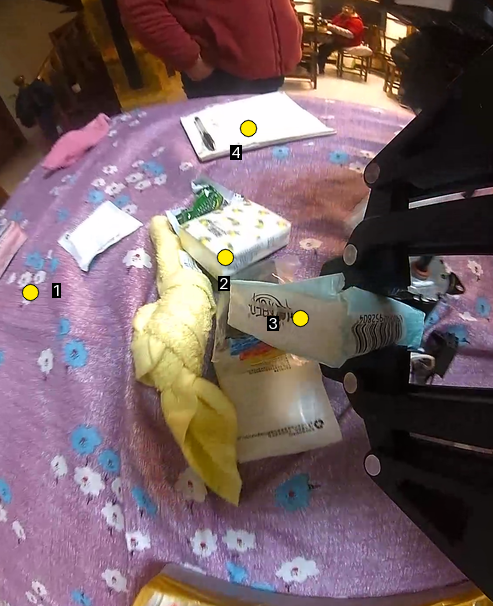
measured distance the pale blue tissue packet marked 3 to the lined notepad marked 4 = 35.1 centimetres
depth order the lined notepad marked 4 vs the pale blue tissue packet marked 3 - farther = the lined notepad
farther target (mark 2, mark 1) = mark 1
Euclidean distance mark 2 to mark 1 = 23.7 centimetres
